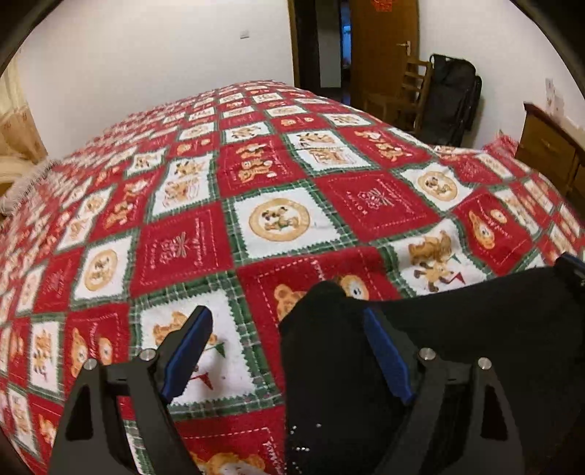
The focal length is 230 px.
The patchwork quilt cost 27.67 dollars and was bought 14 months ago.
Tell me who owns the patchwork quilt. Can't tell from the photo
Tell me which of the spot at pixel <420, 302> and the spot at pixel <253, 244> is more distant from the lens. Format: JSON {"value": "spot at pixel <253, 244>"}
Let me know the depth of the spot at pixel <375, 229>. [centimeters] Format: JSON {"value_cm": 17.5}
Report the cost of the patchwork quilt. The patchwork quilt cost 27.67 dollars.
How far is the bed located at <278, 223> to the spot at pixel <116, 319>? [centimeters] Format: JSON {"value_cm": 16.2}
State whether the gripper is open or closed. Open
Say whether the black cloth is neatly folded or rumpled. Rumpled
What's the distance from my viewpoint to the bed located at <278, 223>? [centimeters] Format: JSON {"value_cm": 18.9}
